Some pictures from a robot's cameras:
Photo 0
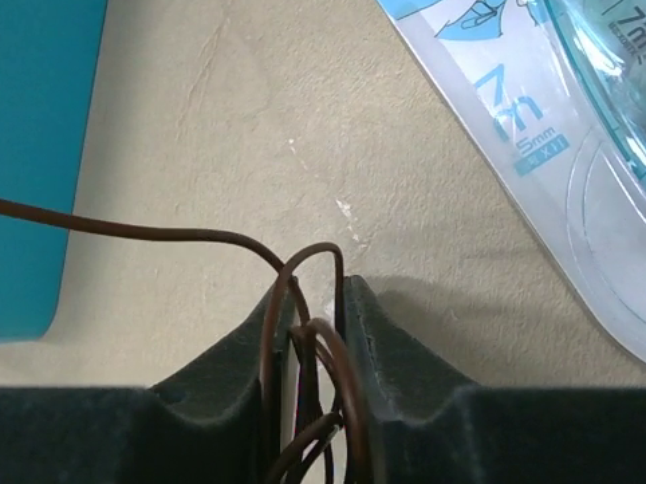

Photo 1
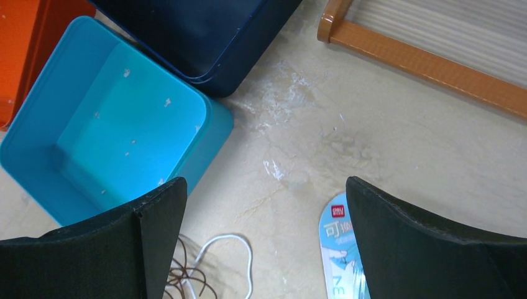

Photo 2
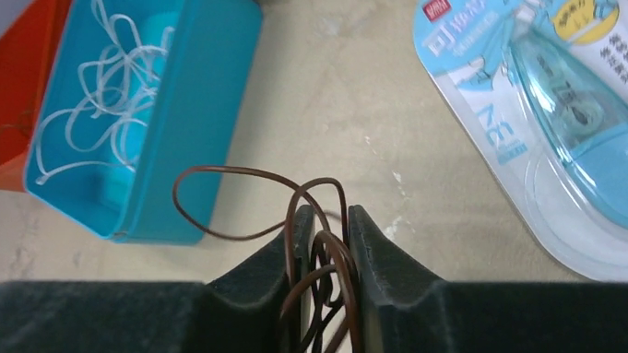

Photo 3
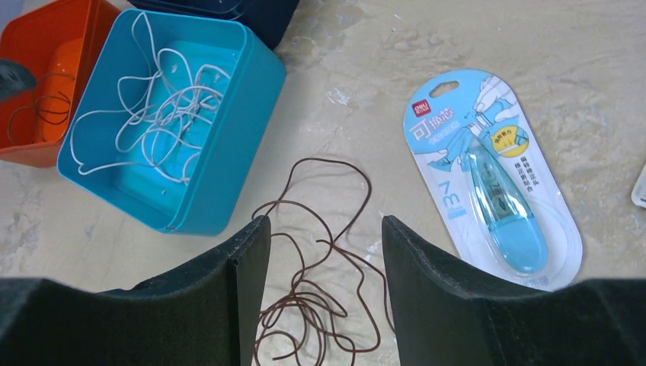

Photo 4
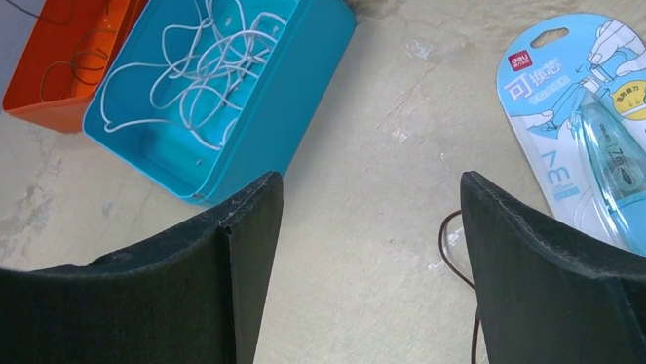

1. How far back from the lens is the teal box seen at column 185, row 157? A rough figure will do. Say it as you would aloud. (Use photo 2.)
twenty-five centimetres
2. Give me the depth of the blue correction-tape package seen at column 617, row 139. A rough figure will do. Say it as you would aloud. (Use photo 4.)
twenty centimetres
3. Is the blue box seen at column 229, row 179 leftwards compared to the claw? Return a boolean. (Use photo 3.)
true
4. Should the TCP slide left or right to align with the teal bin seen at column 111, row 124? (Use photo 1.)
left
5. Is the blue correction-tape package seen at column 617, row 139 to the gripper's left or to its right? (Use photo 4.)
right
